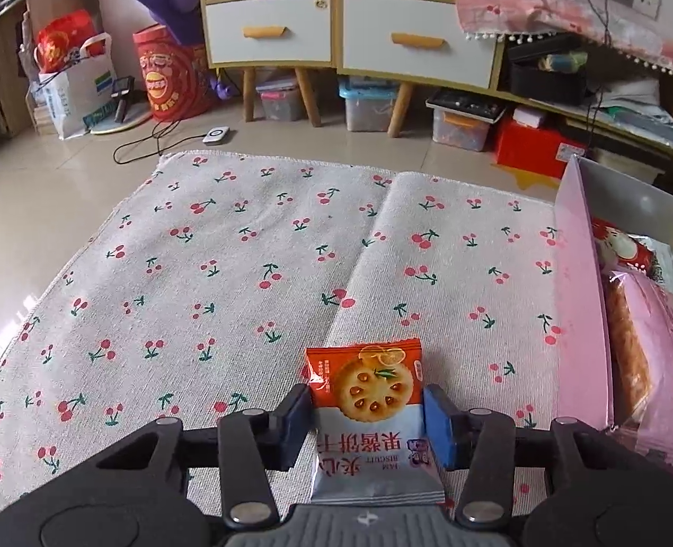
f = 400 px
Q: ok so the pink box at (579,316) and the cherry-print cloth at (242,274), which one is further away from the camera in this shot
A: The cherry-print cloth
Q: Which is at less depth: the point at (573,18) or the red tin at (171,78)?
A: The point at (573,18)
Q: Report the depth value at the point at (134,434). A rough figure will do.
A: 3 in
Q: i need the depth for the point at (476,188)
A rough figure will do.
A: 11 in
